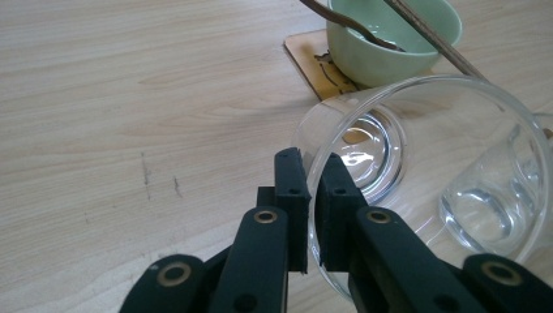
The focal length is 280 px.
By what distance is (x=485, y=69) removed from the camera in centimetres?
32.8

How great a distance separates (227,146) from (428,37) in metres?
0.19

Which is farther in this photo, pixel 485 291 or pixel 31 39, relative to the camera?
pixel 31 39

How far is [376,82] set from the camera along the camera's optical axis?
10.29 inches

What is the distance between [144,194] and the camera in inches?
8.29

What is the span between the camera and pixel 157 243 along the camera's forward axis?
0.19 m

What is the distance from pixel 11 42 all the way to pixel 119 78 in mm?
119

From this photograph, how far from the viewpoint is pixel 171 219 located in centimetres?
20.3

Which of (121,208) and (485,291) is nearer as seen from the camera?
(485,291)

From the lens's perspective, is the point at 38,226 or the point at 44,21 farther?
the point at 44,21

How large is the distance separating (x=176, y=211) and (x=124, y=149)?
0.07 m

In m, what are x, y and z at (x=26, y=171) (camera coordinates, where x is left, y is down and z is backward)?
(0.189, 0.011, -0.211)

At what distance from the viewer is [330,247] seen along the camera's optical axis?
8.2 centimetres

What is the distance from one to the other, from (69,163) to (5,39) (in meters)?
0.17

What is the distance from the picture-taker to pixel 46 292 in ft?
0.57

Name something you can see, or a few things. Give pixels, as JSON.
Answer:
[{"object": "glass", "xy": [416, 162]}]

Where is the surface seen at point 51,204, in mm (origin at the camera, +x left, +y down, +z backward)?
(162, 34, -201)

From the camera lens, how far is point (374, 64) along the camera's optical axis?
237 millimetres
